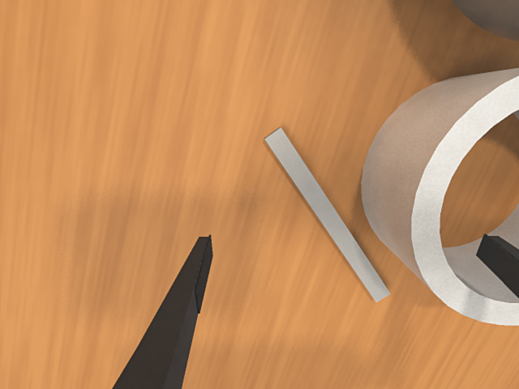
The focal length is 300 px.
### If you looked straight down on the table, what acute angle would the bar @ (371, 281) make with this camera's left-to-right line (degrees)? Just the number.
55

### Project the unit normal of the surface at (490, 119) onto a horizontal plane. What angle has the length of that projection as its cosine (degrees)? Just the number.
90

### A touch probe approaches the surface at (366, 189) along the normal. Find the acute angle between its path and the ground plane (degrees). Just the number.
0

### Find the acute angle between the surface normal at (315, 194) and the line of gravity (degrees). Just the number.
0

